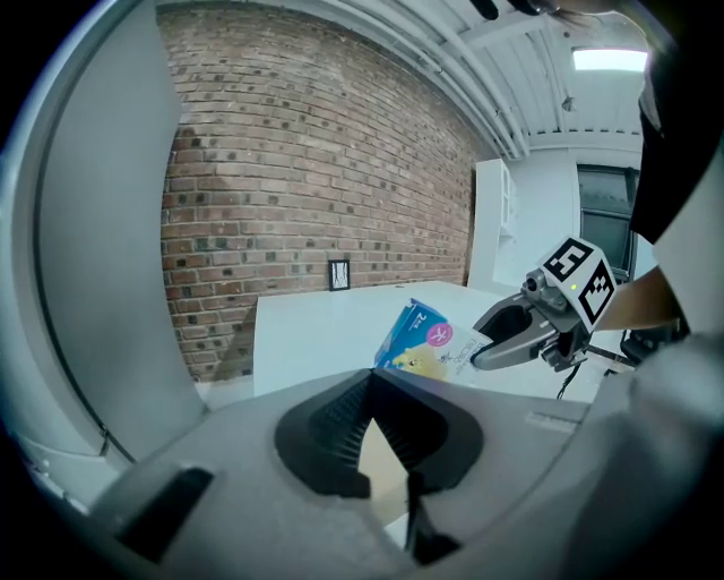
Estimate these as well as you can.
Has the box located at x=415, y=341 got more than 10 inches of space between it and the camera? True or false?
false
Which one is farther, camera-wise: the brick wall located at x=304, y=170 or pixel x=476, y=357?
The brick wall located at x=304, y=170 is farther.
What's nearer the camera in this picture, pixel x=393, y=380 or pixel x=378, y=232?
pixel x=393, y=380
